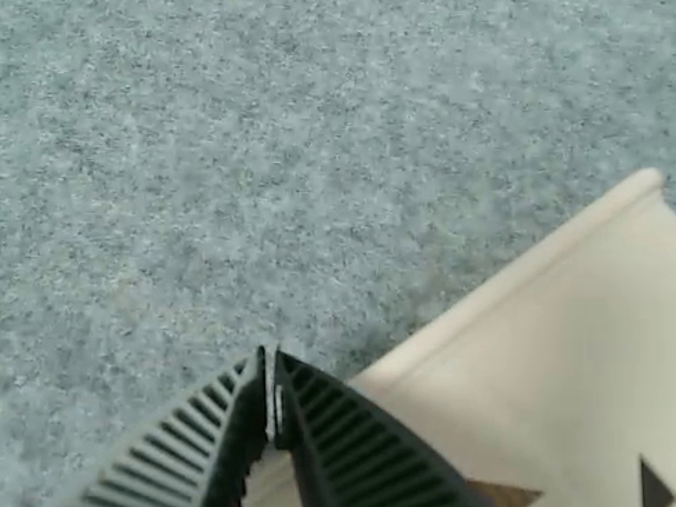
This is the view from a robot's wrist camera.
How far away does the spot at (x=626, y=130) sit from the point where this was shot?
The camera is 21.8 centimetres from the spot at (x=626, y=130).
quick check: the spot at (x=528, y=296) or the spot at (x=252, y=286) closer to cam?
It looks like the spot at (x=528, y=296) is nearer.
In terms of depth, which comes first from the camera: the spot at (x=644, y=290) or the spot at (x=252, y=247)?
Should be the spot at (x=644, y=290).
Along the optical axis, what's the offset from the spot at (x=669, y=236) to the spot at (x=24, y=42)?
My estimate is 4.1 centimetres.
The spot at (x=669, y=236) and the spot at (x=252, y=247): distance?
Just about 11.5 centimetres.
Not the pixel distance, the real one: how far is the spot at (x=24, y=42) from the spot at (x=528, y=296)?
It's about 18.3 centimetres.
